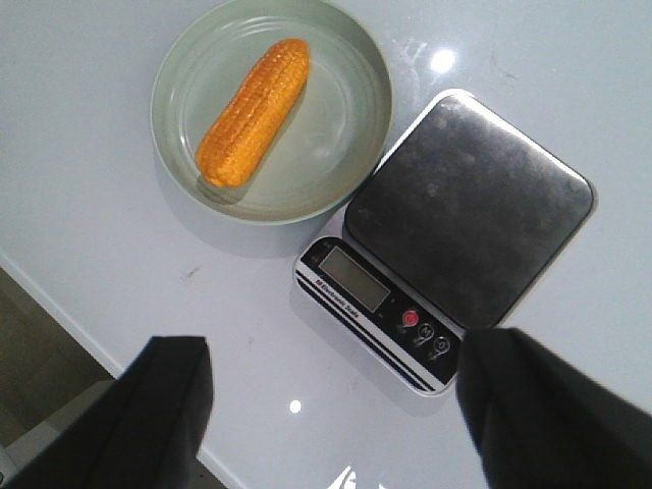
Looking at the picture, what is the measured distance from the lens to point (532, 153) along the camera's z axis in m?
0.370

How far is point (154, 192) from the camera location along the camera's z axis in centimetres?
42.8

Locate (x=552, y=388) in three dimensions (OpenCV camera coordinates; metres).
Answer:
(0.041, 0.028, 0.091)

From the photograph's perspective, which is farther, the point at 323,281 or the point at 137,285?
the point at 137,285

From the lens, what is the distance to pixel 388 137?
15.34 inches

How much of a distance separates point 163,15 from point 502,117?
1.025 ft

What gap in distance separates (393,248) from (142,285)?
0.208 m

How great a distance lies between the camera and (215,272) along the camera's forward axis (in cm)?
41.1

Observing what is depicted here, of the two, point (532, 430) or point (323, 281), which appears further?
point (323, 281)

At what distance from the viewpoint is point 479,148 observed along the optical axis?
37.3 centimetres

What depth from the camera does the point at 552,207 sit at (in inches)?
14.26

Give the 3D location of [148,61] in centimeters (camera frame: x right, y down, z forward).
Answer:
(-15.6, -15.2, 45.0)

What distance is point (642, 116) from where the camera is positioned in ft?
1.343

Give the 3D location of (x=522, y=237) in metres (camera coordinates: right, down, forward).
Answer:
(0.142, 0.004, 0.360)

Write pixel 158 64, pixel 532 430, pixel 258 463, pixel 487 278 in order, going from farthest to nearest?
pixel 158 64
pixel 258 463
pixel 487 278
pixel 532 430

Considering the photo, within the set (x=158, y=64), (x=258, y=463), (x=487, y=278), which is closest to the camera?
(x=487, y=278)

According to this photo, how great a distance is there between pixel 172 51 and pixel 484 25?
264 mm

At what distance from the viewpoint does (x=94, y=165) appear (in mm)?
436

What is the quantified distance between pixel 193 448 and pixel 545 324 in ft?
1.141

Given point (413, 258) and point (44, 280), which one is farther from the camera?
point (44, 280)

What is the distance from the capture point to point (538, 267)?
0.356 meters

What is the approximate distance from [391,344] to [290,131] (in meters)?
0.191

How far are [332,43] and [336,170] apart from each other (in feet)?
0.364
